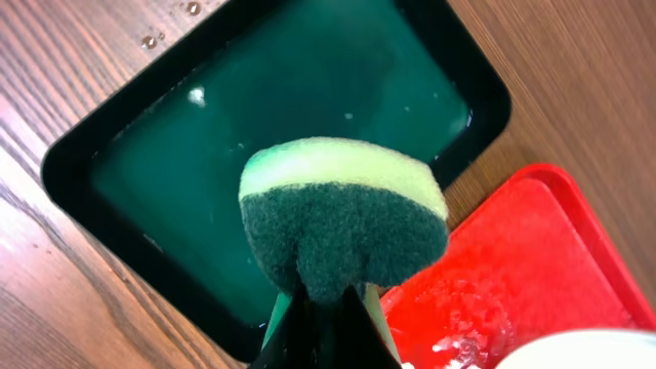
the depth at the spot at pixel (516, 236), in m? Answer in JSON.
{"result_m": 0.302}
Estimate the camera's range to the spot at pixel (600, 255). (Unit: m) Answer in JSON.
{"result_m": 0.322}
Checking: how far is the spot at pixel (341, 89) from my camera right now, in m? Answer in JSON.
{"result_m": 0.254}
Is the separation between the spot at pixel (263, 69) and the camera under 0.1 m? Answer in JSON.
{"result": false}
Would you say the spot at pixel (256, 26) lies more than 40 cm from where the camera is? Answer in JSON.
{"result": false}
